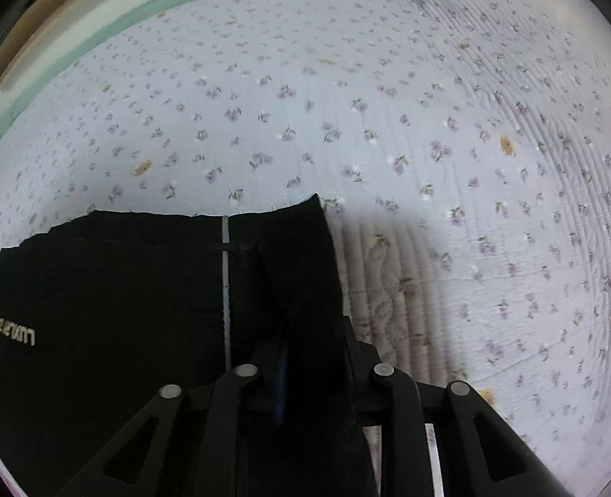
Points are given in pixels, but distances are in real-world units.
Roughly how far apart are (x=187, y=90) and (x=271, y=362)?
28.4 cm

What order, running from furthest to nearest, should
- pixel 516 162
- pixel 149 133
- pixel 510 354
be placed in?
pixel 149 133
pixel 516 162
pixel 510 354

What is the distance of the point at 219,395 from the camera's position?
0.200ft

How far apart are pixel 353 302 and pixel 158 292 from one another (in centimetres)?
11.1

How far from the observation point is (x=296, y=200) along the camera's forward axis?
166mm

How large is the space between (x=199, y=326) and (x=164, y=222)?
0.071m

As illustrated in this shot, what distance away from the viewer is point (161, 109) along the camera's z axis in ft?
0.701

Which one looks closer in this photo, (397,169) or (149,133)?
(397,169)

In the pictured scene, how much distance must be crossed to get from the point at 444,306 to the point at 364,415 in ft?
0.338

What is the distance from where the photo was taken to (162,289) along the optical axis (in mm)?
122

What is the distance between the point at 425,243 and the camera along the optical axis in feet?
0.495

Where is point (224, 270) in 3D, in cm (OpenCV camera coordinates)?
(-4.2, 1.1, 12.6)

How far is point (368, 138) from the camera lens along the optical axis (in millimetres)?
178

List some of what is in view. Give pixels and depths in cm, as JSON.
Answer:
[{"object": "bedspread", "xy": [436, 129], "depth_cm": 17.6}, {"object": "garment", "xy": [149, 305], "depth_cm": 11.7}]

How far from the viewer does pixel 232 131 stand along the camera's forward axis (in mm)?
191

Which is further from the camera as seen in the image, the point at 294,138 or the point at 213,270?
the point at 294,138

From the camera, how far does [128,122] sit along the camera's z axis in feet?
0.698

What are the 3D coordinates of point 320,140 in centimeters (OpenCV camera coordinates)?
(1.1, -8.2, 18.0)
